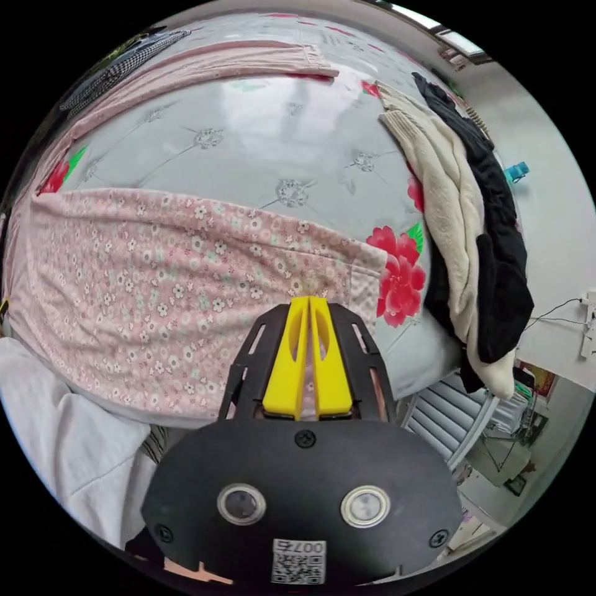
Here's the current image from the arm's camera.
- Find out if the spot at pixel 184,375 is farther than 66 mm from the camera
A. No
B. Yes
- B
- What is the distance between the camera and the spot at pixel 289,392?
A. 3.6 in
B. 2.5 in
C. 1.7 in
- B
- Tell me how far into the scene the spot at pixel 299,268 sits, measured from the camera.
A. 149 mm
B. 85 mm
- A
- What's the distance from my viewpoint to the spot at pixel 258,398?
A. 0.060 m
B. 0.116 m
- A
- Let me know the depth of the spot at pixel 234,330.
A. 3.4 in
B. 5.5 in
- B
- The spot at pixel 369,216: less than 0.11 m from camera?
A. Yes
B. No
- B
